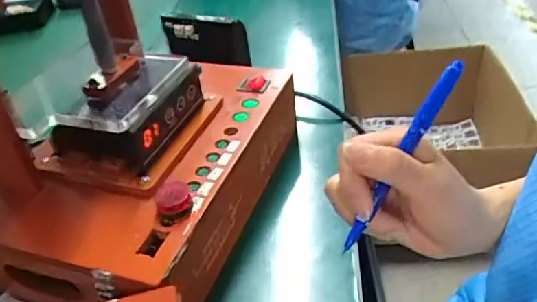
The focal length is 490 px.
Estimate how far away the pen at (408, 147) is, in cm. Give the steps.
Opposite edges: (461, 60), (344, 247)
Real size across the view ≈ 13.6 cm
Size in pixels = √((461 - 344)² + (247 - 60)²) = 221 px
Depth = focal length × real size / size in pixels = 490 × 13.6 / 221 = 30.2 cm
